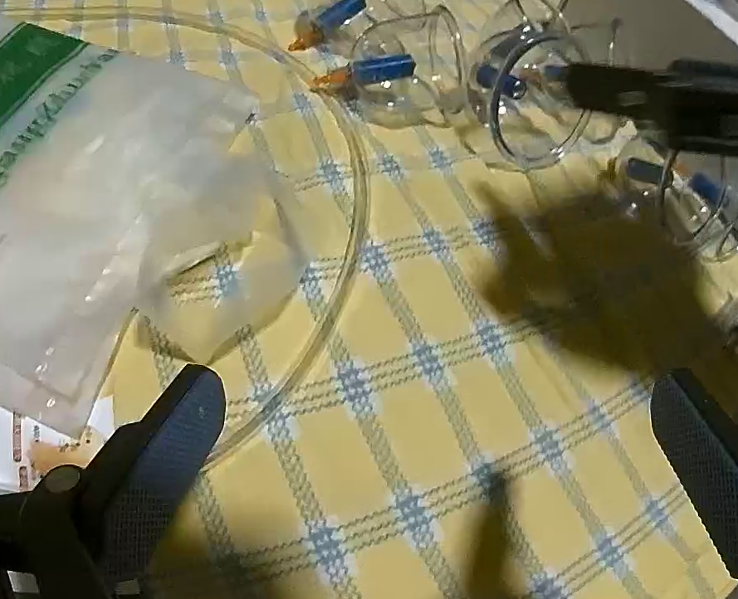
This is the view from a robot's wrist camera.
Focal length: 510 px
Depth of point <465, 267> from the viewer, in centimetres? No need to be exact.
21
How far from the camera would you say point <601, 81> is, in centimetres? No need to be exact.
17
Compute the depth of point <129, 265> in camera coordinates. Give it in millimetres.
163
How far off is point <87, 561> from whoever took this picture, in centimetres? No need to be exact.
6
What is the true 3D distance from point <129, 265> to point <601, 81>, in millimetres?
185
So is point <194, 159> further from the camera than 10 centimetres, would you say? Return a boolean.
True
